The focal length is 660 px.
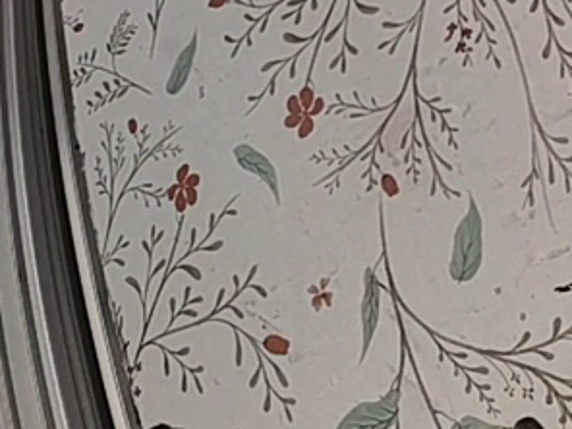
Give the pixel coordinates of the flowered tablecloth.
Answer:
(524, 45)

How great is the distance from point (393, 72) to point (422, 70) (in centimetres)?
1.2

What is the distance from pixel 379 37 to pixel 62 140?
0.601 ft

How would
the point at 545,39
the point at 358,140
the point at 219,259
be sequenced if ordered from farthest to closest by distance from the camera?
the point at 219,259, the point at 358,140, the point at 545,39

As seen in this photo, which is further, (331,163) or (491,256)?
(331,163)

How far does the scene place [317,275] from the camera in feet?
0.760

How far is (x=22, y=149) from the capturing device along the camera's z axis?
35.2 cm

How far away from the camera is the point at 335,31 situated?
24.6 cm

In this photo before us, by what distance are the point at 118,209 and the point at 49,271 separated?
0.063m

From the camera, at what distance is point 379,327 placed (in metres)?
0.215

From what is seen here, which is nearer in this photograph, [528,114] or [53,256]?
[528,114]

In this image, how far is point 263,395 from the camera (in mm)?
236

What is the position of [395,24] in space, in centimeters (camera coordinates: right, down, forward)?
(4.0, -6.9, 23.1)

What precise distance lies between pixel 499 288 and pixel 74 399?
8.07 inches

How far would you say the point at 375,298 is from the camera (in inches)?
8.57

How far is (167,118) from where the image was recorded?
0.949 feet

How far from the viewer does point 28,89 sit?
0.365 metres

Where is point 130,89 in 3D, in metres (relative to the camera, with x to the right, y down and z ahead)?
(-0.075, -0.059, 0.308)
